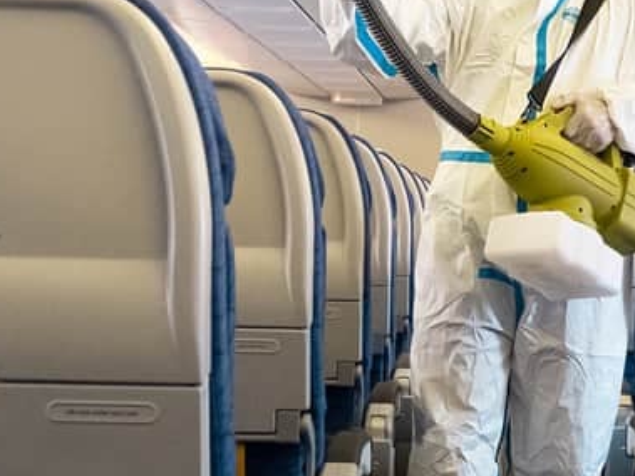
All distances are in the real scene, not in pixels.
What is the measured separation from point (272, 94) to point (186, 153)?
87cm

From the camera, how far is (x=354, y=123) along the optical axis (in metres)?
19.2

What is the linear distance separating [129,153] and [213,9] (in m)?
8.61

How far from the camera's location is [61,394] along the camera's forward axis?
1.76 metres

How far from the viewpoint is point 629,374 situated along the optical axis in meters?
4.49

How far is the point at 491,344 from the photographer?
9.30 ft

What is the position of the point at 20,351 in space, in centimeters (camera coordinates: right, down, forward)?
(-45, 18, 176)

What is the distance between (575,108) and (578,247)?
43 cm

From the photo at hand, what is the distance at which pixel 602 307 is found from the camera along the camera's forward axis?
2765 mm

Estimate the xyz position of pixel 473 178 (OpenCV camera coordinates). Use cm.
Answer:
(43, -16, 283)

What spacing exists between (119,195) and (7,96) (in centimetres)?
22

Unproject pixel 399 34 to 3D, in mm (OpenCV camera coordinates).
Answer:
(216, -516, 2694)

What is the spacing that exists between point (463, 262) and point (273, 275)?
0.55 metres

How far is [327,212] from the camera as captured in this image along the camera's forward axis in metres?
3.91

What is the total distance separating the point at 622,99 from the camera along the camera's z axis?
8.54 ft

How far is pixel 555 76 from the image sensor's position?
2.87 meters

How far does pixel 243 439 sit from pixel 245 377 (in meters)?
0.20

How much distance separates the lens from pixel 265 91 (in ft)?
8.14
